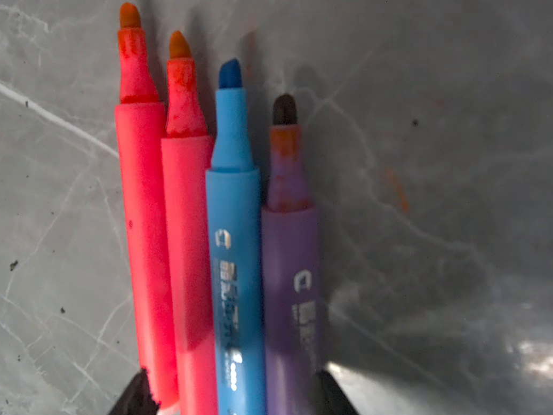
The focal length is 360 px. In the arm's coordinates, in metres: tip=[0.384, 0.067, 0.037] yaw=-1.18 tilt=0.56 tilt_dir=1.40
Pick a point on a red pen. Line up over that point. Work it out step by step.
Red pen: pixel (189, 141)
Spot straight below the gripper: (238, 370)
Gap right in the picture ≈ -0.014 m
Gap up in the picture ≈ 0.060 m
Picture right, in the arm's axes = (cos(yaw), sin(yaw)) = (cos(-1.18), sin(-1.18)) = (0.381, -0.925)
Picture up, in the arm's axes = (-sin(yaw), cos(yaw)) = (0.925, 0.381)
Move = gap right × picture right + gap up × picture up = -0.014 × (0.381, -0.925) + 0.060 × (0.925, 0.381) = (0.050, 0.036) m
Target = tip + move = (0.384, 0.067) + (0.050, 0.036) = (0.434, 0.103) m
Distance to move = √(0.050² + 0.036²) = 0.062 m
Lined up already (within 0.02 m)? 0.062 ≥ 0.02, so no
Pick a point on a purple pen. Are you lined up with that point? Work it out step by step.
Purple pen: pixel (292, 295)
Spot straight below the gripper: (238, 370)
Gap right in the picture ≈ 0.014 m
Gap up in the picture ≈ 0.024 m
Picture right, in the arm's axes = (cos(yaw), sin(yaw)) = (cos(-1.18), sin(-1.18)) = (0.381, -0.925)
Picture up, in the arm's axes = (-sin(yaw), cos(yaw)) = (0.925, 0.381)
Move = gap right × picture right + gap up × picture up = 0.014 × (0.381, -0.925) + 0.024 × (0.925, 0.381) = (0.028, -0.004) m
Target = tip + move = (0.384, 0.067) + (0.028, -0.004) = (0.412, 0.063) m
Distance to move = √(0.028² + (-0.004)²) = 0.028 m
Lined up (within 0.02 m)? 0.028 ≥ 0.02, so no
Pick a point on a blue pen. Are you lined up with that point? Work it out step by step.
Blue pen: pixel (231, 177)
Spot straight below the gripper: (238, 370)
Gap right in the picture ≈ -0.002 m
Gap up in the picture ≈ 0.051 m
Picture right, in the arm's axes = (cos(yaw), sin(yaw)) = (cos(-1.18), sin(-1.18)) = (0.381, -0.925)
Picture up, in the arm's axes = (-sin(yaw), cos(yaw)) = (0.925, 0.381)
Move = gap right × picture right + gap up × picture up = -0.002 × (0.381, -0.925) + 0.051 × (0.925, 0.381) = (0.046, 0.021) m
Target = tip + move = (0.384, 0.067) + (0.046, 0.021) = (0.430, 0.088) m
Distance to move = √(0.046² + 0.021²) = 0.051 m
Lined up (within 0.02 m)? 0.051 ≥ 0.02, so no
